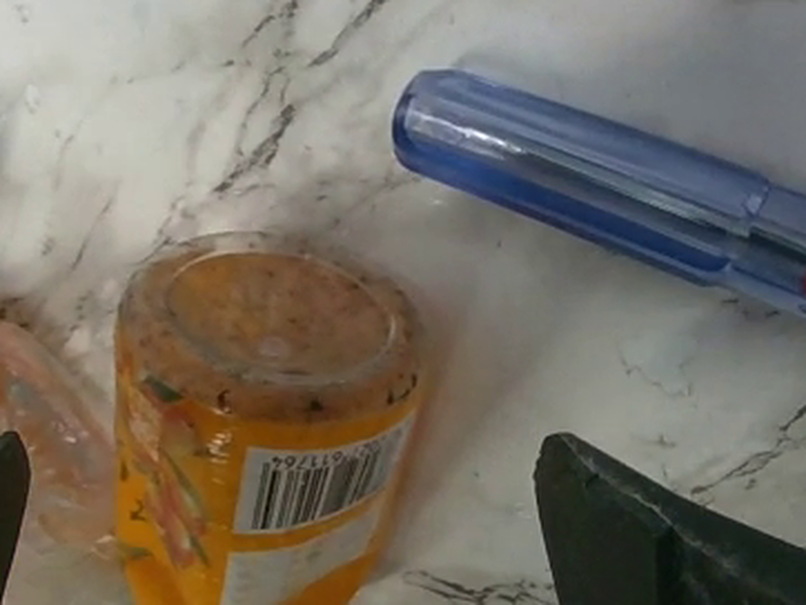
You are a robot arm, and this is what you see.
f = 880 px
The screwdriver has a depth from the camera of one hundred forty-nine millimetres.
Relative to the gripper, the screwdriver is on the right.
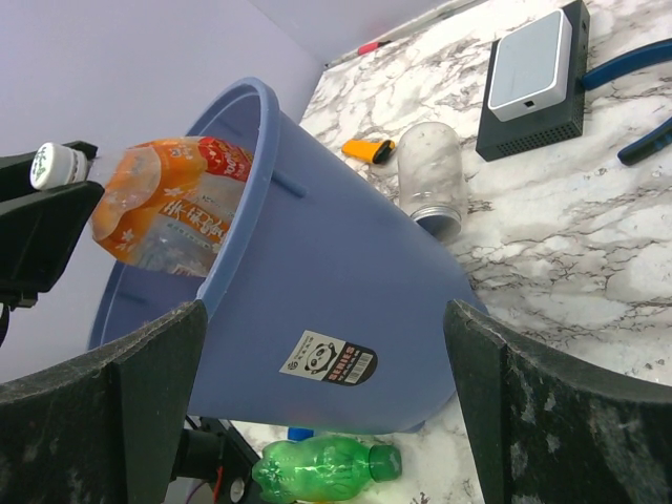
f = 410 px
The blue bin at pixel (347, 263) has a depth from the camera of two hundred forty-three millimetres.
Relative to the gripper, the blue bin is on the right.
